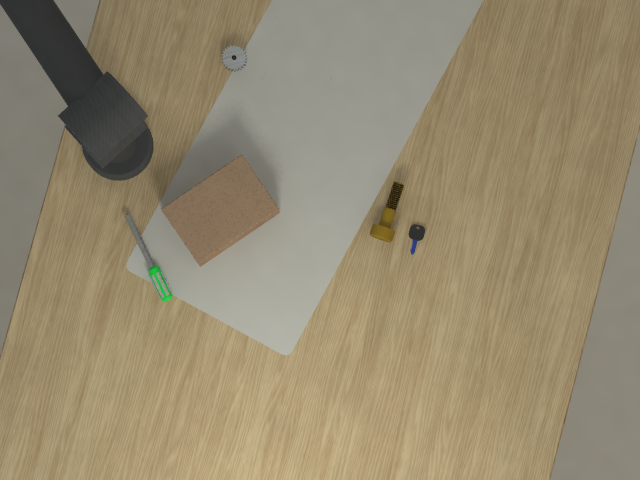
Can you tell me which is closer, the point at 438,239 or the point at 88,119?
the point at 88,119

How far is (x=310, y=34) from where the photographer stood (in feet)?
9.350

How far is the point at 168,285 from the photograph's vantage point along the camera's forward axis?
2809 millimetres

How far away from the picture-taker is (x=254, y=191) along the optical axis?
2778 millimetres

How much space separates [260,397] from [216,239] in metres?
0.211

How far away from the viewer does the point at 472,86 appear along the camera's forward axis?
2845mm

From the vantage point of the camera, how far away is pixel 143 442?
280.2cm

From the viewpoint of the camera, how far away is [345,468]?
2800 millimetres

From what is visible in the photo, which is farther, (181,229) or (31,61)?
(31,61)

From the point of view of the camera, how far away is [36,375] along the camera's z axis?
2.809 meters

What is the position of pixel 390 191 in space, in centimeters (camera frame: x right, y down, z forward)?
(9.0, -6.2, 281.5)

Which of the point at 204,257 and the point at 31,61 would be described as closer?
the point at 204,257

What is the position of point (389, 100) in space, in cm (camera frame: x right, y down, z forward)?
(9.0, -18.0, 284.2)

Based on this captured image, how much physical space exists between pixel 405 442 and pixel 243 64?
52.6cm

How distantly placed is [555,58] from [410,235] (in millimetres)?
297

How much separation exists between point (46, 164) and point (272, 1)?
88.3 centimetres

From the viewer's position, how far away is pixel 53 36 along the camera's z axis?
245.6 centimetres

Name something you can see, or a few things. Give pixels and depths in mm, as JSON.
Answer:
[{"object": "gear", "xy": [230, 55], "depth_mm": 2833}, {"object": "bolt", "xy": [388, 215], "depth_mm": 2806}]
